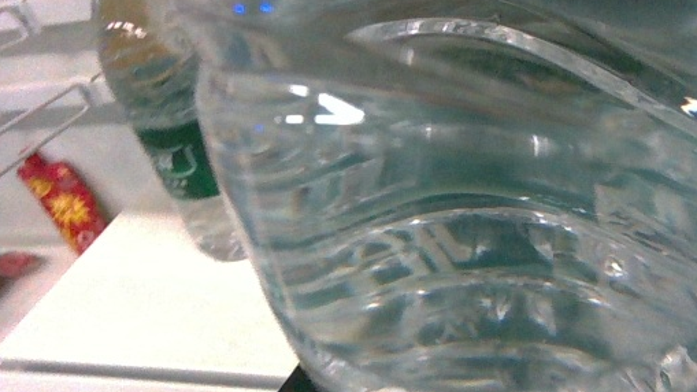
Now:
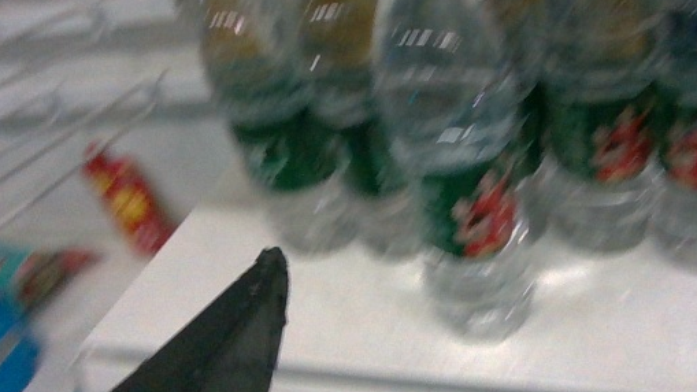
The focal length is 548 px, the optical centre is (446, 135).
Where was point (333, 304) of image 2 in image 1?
[249, 310]
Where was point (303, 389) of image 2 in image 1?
out of view
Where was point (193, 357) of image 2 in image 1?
on the gripper
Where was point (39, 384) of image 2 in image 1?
out of view
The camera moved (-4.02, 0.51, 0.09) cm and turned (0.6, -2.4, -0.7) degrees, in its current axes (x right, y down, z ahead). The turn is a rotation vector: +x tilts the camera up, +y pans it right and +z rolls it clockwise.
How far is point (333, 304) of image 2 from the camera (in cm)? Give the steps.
In image 1: (249, 310)
Lens distortion: small
Corrected for the turn = (249, 310) rotated by (-0.6, 2.4, 0.7) degrees = (272, 312)
Parallax in x = 272 - 333 = -61 px
Pixels from centre = 272 - 446 = -174 px
Depth = (focal length × move right - pixels from centre × move ahead) / parallax = (548 × (-4.02) - (-174) × 0.09) / (-61) = (-2202.96 - (-15.66)) / (-61) = -2187.3 / (-61) = 35.9 cm
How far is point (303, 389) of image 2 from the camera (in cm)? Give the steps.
In image 1: out of view, so can't triangulate
Depth ≈ 31.0 cm
